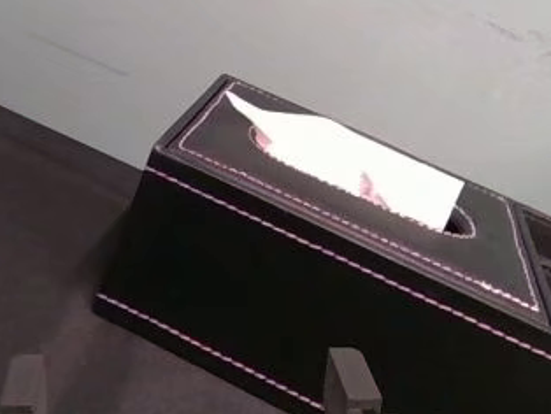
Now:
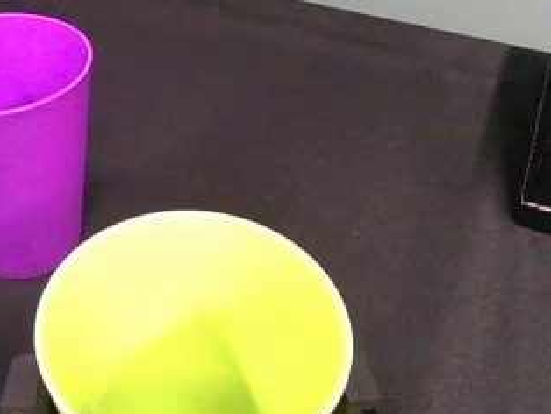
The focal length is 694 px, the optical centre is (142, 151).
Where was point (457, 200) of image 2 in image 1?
[55, 287]
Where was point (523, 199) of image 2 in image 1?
[98, 291]
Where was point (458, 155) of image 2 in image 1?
[74, 253]
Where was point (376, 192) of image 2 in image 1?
out of view
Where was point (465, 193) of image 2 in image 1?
[65, 283]
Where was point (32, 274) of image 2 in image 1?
out of view
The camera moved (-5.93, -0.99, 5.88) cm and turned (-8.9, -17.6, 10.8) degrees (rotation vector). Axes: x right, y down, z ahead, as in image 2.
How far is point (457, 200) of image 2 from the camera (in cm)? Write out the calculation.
Match in image 1: (55, 287)
Lens distortion: small
Without the rotation = (55, 287) rotated by (8.9, 17.6, -10.8) degrees = (286, 172)
Shift in x = 286 - 457 = -171 px
Pixels from centre = 286 - 142 = 144 px
Depth = (focal length × move right - pixels from centre × move ahead) / shift = (694 × (-5.93) - 144 × 5.88) / (-171) = (-4115.42 - 846.72) / (-171) = -4962.14 / (-171) = 29.0 cm
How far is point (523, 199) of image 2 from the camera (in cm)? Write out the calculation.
Match in image 1: (98, 291)
Lens distortion: small
Without the rotation = (98, 291) rotated by (8.9, 17.6, -10.8) degrees = (330, 169)
Shift in x = 330 - 523 = -193 px
Pixels from centre = 330 - 142 = 188 px
Depth = (focal length × move right - pixels from centre × move ahead) / shift = (694 × (-5.93) - 188 × 5.88) / (-193) = (-4115.42 - 1105.44) / (-193) = -5220.86 / (-193) = 27.1 cm
